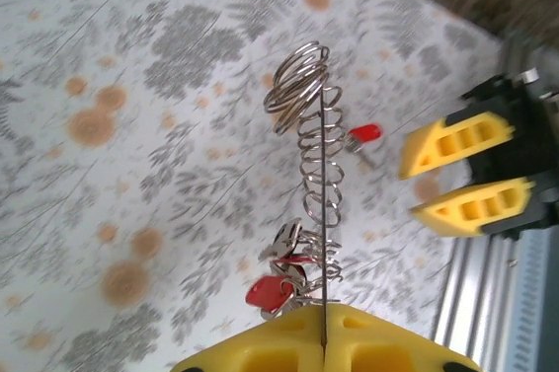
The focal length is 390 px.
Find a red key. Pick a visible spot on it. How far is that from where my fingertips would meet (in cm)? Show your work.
Where the fingertips would meet: at (322, 321), depth ≈ 9.4 cm
Red key: at (365, 133), depth ≈ 49.9 cm
Forward = object depth - fingertip depth = 49.9 - 9.4 = 40.5 cm
Right of the fingertips ≈ 6.3 cm
Down from the fingertips ≈ -9.6 cm
Distance = √(forward² + right² + down²) = √(40.5² + 6.3² + (-9.6)²) = 42.1 cm
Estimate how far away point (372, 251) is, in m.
0.444
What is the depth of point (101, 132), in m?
0.412
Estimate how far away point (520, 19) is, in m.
0.673
